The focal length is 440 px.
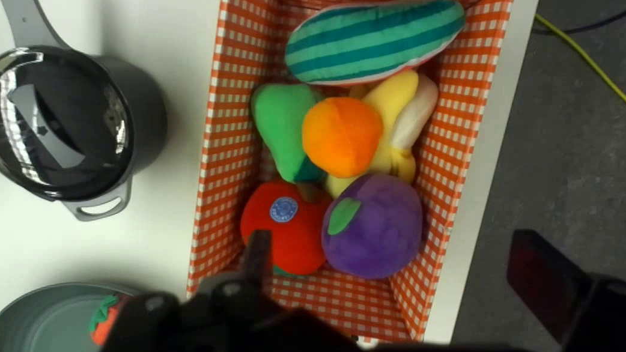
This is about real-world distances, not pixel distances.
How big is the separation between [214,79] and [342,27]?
9.0cm

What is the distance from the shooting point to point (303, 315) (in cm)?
9.6

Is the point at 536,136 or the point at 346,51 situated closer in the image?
the point at 346,51

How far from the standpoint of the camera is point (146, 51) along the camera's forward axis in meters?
0.390

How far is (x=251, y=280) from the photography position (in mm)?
121

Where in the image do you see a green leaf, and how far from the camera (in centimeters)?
(343, 216), 29.3 centimeters

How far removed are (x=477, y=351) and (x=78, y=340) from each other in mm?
477

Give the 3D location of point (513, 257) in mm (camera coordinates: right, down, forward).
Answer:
(70, 29, 155)

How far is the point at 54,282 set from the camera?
1.472 feet

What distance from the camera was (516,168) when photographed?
3.838 ft

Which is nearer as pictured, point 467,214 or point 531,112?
point 467,214

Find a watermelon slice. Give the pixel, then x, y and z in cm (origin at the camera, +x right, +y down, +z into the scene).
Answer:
(374, 39), at (3.6, -8.1, 26.5)

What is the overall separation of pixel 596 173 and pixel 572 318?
49.32 inches

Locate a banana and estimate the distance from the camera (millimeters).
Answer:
(392, 109), 314 millimeters

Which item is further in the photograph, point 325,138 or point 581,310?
point 325,138

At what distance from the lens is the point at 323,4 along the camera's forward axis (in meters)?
0.344

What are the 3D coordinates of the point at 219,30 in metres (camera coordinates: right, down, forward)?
(-0.061, -0.094, 0.286)

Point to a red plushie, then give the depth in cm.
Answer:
[290, 235], 33.5 cm

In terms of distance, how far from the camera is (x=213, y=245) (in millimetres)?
347

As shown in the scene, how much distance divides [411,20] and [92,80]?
0.222m

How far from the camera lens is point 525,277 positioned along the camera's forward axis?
14.6cm
